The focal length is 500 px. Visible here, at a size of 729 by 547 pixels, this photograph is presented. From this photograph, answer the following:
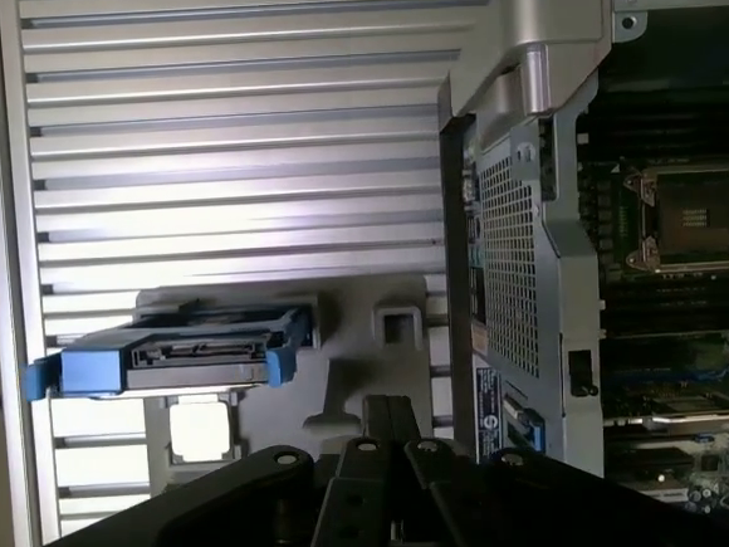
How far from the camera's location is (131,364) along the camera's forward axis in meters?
0.221

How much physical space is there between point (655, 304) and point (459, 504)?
0.332m

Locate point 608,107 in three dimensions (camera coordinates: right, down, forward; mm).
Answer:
(173, -117, 353)

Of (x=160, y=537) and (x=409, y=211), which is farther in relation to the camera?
(x=409, y=211)

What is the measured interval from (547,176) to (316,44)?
22.4cm

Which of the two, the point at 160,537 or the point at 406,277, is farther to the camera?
the point at 406,277

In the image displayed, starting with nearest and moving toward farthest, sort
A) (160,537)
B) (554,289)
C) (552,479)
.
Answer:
1. (160,537)
2. (552,479)
3. (554,289)

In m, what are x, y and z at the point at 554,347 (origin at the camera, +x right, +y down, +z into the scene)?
(0.082, 0.032, 0.216)

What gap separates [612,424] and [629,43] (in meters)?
0.214

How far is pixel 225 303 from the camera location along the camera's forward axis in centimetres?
37.2

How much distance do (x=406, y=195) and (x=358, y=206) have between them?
0.037 m

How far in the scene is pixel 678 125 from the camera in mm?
356

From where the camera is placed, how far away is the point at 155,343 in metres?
0.226

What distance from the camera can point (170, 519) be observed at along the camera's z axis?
86 mm

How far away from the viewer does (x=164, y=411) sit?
0.365 metres

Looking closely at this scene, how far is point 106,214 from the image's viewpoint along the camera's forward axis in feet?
1.208

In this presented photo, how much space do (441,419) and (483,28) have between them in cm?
27.1

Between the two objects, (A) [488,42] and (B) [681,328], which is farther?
(B) [681,328]

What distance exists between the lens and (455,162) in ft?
1.155

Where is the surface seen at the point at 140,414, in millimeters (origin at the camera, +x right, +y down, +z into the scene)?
(-172, 108, 375)

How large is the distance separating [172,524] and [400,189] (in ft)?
1.028

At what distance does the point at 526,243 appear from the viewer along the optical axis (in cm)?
24.3

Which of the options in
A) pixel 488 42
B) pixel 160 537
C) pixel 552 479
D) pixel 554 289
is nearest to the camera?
pixel 160 537
